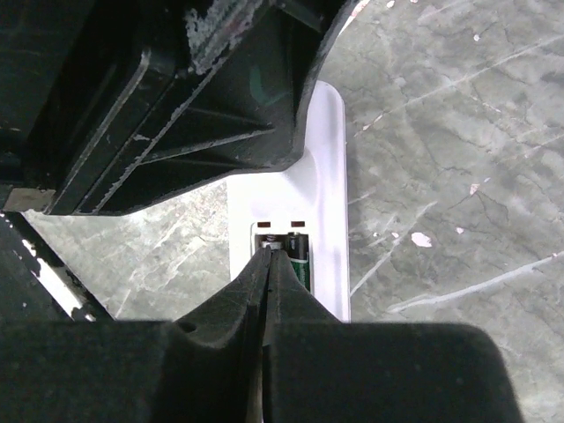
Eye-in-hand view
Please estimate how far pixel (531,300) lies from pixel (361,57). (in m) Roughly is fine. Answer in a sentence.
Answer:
The straight-line distance between pixel (531,300) and pixel (361,57) is 0.12 m.
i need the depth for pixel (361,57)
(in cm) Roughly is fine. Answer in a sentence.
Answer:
The estimated depth of pixel (361,57) from the camera is 16 cm.
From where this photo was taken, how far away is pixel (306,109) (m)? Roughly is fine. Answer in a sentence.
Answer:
Measured from the camera, pixel (306,109) is 0.10 m away.
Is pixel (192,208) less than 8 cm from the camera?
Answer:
no
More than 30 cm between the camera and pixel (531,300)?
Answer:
no
